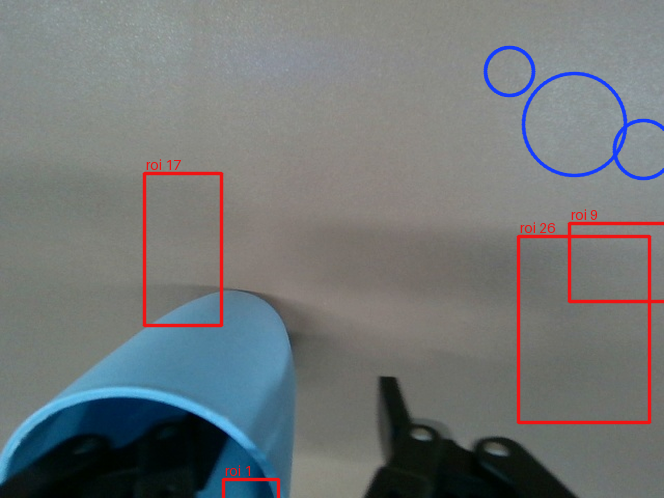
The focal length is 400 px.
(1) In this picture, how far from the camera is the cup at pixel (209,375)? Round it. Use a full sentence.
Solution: Relative to the camera, the cup at pixel (209,375) sits at a depth of 11 centimetres.
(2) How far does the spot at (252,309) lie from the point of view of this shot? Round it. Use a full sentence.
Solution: The distance between the lens and the spot at (252,309) is 18 centimetres.
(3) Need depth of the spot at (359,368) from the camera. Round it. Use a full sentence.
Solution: Measured from the camera, the spot at (359,368) is 21 centimetres away.
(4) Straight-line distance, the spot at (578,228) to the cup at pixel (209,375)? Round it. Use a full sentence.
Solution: Between the spot at (578,228) and the cup at pixel (209,375), the distance is 17 centimetres.
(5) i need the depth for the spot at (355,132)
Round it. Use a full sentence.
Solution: The spot at (355,132) sits 18 centimetres from the camera.
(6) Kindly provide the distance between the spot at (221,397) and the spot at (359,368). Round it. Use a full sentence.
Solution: A straight line from the spot at (221,397) to the spot at (359,368) would be 11 centimetres long.
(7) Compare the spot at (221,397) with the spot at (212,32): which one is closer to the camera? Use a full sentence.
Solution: Between the spot at (221,397) and the spot at (212,32), the lens is nearest to the spot at (221,397).
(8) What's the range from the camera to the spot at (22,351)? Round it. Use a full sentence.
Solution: From the viewpoint of this photo, the spot at (22,351) is 21 centimetres away.
